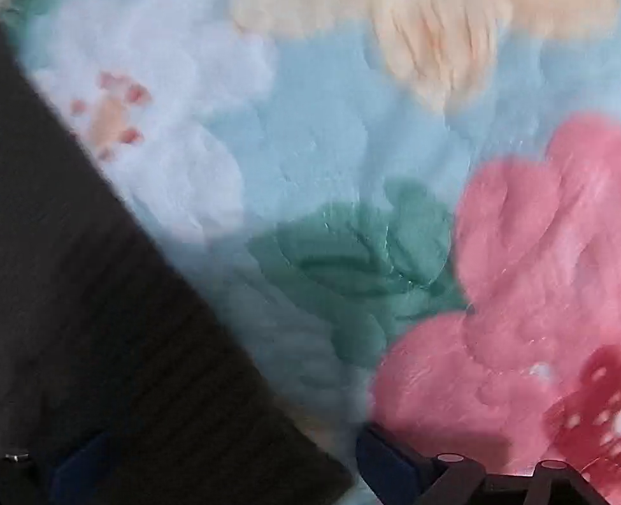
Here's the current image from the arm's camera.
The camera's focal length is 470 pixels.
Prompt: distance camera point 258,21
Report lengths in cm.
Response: That's 16 centimetres.

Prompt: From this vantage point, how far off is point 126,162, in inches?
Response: 6 inches from the camera.

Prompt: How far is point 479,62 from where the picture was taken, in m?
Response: The camera is 0.13 metres from point 479,62.

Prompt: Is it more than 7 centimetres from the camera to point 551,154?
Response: yes

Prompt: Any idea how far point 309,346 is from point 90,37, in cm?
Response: About 17 centimetres.

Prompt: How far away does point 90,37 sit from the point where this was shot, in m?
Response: Looks like 0.18 metres.

